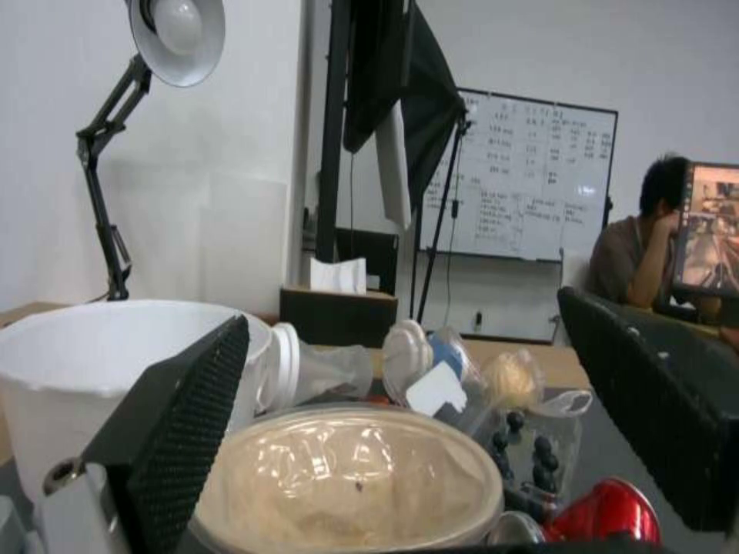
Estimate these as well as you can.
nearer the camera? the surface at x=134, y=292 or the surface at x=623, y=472 Weighing the surface at x=134, y=292 against the surface at x=623, y=472 for camera distance, the nearer is the surface at x=623, y=472.
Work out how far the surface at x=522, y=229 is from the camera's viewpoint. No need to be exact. The scene depth at the surface at x=522, y=229 is 106 inches.
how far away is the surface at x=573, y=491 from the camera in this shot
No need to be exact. Seen from the camera, the surface at x=573, y=491 lies at a depth of 15 inches.
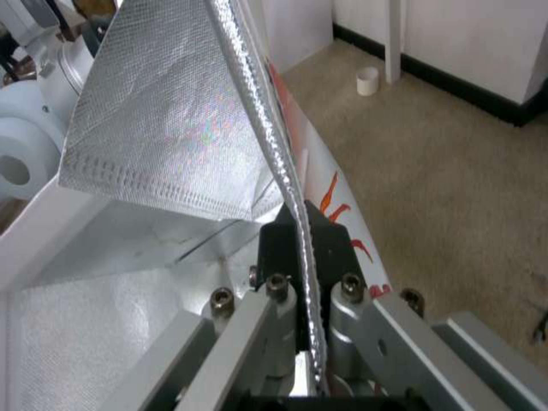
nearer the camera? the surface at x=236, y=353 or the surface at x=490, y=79 Weighing the surface at x=236, y=353 against the surface at x=490, y=79 for camera distance, the nearer is the surface at x=236, y=353.
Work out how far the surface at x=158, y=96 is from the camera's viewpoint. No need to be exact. The scene depth at the surface at x=158, y=96 is 5 inches.
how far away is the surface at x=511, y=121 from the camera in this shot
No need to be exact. Seen from the camera, the surface at x=511, y=121 lies at a depth of 32 inches.
